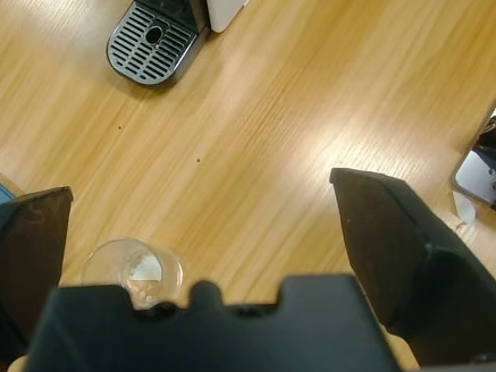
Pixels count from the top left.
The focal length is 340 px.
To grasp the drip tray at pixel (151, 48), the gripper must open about 0.086 m.
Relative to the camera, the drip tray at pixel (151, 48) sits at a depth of 0.350 m.
